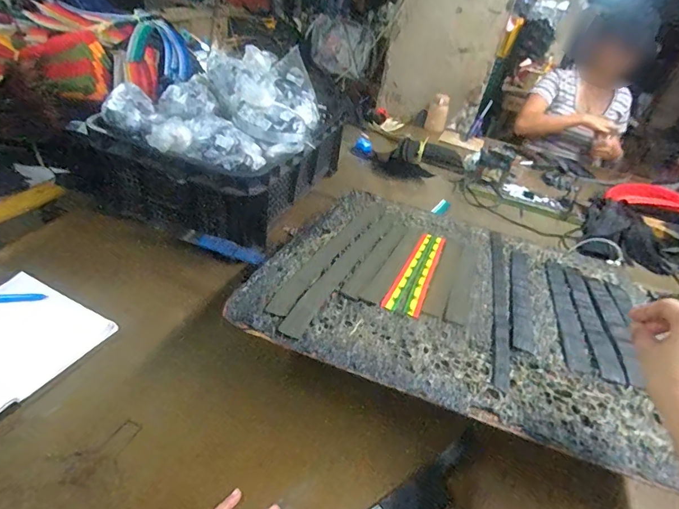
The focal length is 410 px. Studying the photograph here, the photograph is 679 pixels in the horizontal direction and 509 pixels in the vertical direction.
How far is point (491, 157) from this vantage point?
1.241 metres

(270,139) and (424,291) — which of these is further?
(270,139)

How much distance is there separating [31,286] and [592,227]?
1.295 m

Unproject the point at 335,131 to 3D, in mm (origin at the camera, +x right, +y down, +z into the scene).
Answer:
(-9, -316, 1040)

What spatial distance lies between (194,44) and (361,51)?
3.206 feet

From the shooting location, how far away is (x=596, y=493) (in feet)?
1.684

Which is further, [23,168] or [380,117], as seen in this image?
[380,117]

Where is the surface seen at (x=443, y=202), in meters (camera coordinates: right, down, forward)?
(0.295, -0.149, 1.151)

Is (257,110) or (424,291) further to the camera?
(257,110)

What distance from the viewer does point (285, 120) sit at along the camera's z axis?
2.762 ft

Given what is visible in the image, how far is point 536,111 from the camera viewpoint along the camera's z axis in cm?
167.9

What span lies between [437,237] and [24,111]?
3.039ft

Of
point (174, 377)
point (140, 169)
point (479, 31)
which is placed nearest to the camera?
point (174, 377)

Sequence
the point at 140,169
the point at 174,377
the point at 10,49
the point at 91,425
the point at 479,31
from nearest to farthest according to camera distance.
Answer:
the point at 91,425
the point at 174,377
the point at 140,169
the point at 10,49
the point at 479,31

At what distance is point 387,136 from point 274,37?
96.0cm

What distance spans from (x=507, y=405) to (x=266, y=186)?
527 mm

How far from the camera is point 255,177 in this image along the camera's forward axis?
71.7 cm

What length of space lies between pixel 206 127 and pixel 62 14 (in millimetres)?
599

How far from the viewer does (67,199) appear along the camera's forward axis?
87.4cm

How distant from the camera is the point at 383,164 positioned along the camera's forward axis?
1314mm

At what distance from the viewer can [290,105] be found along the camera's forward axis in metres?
0.995

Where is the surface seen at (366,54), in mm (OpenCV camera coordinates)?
(158, -1137, 2299)

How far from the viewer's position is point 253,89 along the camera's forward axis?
32.05 inches
